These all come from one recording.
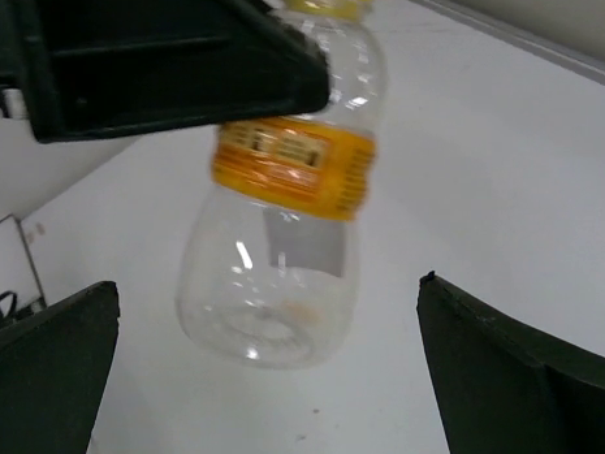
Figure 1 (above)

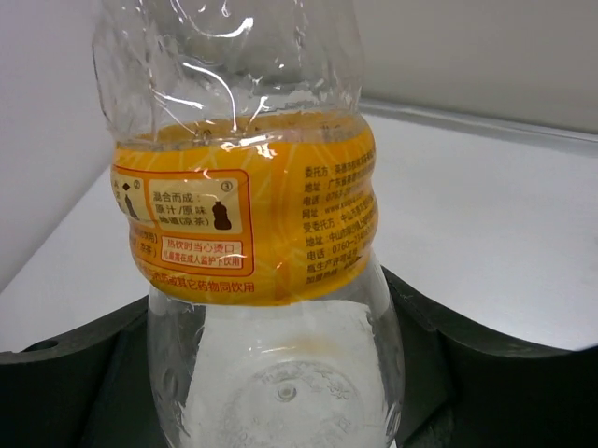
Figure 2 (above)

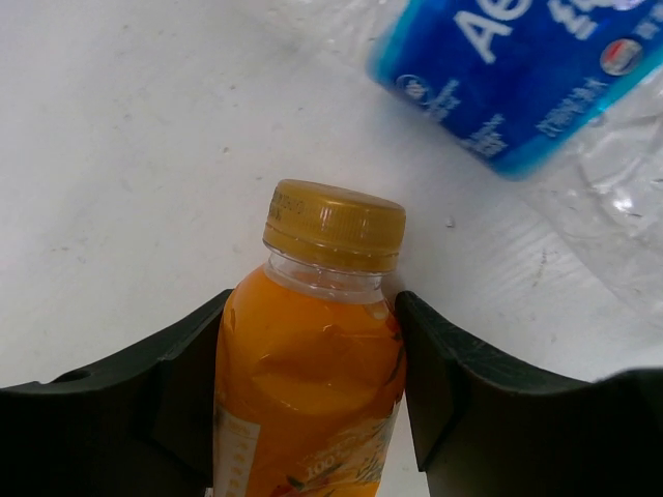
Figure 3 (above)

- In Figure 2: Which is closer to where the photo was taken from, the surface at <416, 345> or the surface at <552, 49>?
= surface at <416, 345>
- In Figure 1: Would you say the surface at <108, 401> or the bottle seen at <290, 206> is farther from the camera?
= surface at <108, 401>
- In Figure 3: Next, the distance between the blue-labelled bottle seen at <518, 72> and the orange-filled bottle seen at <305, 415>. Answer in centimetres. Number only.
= 8.7
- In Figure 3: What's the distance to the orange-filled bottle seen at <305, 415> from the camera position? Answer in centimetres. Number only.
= 10.0
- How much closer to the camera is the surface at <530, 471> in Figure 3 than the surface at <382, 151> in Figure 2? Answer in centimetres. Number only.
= 51.5
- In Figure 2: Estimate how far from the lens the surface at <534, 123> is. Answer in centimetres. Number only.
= 52.7
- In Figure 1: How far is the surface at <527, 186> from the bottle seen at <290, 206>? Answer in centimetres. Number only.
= 45.6
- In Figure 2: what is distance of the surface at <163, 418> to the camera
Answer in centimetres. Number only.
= 10.0
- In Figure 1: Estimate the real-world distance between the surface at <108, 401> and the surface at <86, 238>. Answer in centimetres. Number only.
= 25.5
